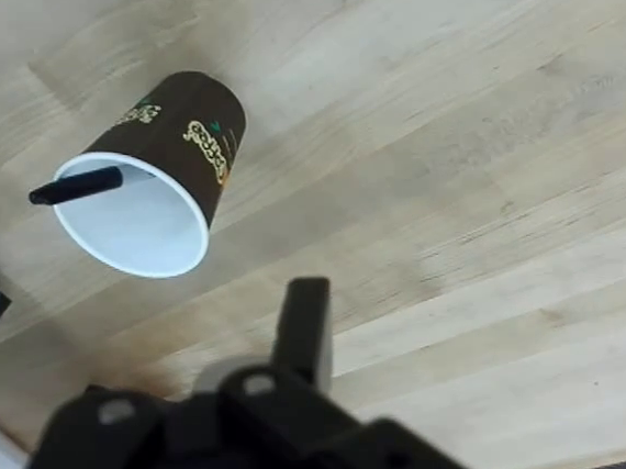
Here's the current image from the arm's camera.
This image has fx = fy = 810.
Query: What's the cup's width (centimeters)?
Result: 7.9 cm
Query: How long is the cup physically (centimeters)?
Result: Around 12.4 cm, longest side.
